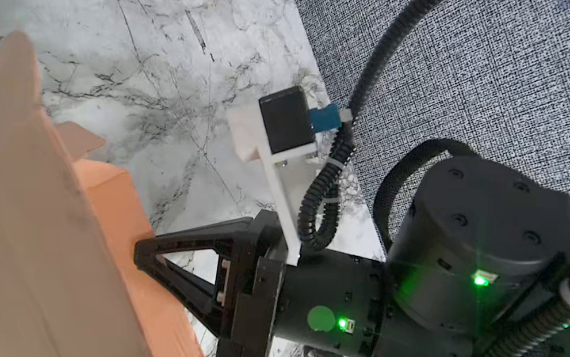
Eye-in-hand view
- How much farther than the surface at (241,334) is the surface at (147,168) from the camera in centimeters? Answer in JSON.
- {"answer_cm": 11.5}
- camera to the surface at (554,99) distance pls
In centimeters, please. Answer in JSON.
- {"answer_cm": 59.9}
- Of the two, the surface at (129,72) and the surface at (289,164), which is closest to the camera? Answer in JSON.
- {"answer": "surface at (289,164)"}
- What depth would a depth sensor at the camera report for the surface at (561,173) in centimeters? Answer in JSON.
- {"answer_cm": 61.2}
